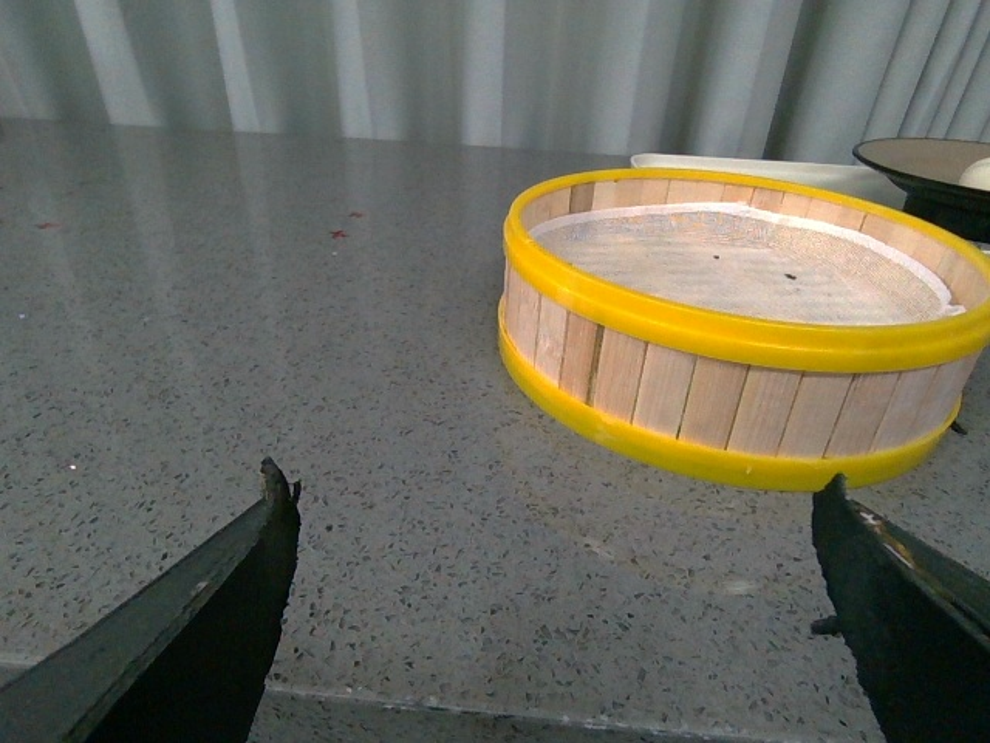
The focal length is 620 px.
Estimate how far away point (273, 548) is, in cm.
8.8
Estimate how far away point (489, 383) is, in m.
0.283
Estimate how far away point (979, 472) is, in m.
0.242
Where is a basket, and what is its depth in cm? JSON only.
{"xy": [689, 383], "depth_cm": 21.4}
